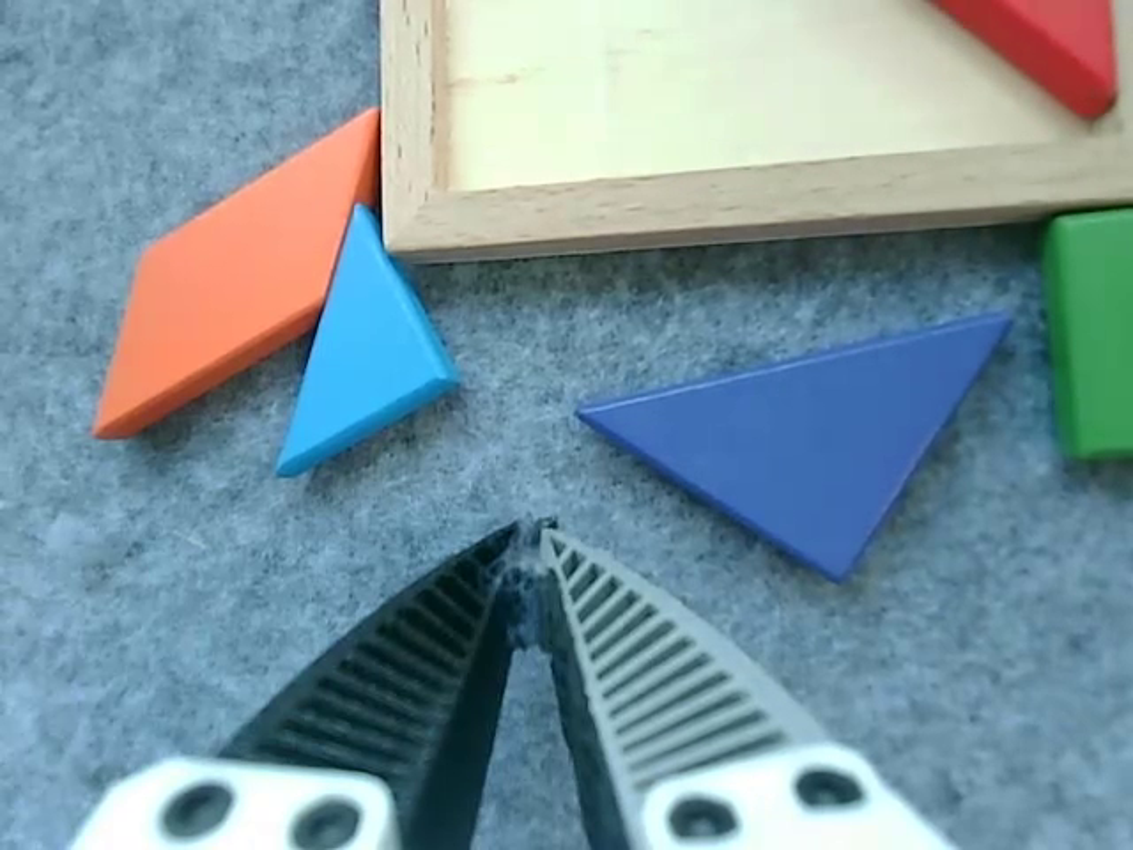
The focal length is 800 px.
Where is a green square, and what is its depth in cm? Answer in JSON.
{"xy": [1087, 264], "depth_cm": 11.4}
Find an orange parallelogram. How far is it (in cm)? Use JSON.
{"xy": [234, 284], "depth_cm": 13.7}
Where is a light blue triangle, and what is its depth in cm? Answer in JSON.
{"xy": [379, 363], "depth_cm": 13.2}
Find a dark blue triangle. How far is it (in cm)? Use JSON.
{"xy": [804, 447], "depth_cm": 11.9}
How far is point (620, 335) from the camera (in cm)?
13.4
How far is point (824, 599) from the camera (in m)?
0.126
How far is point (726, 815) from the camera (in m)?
0.069
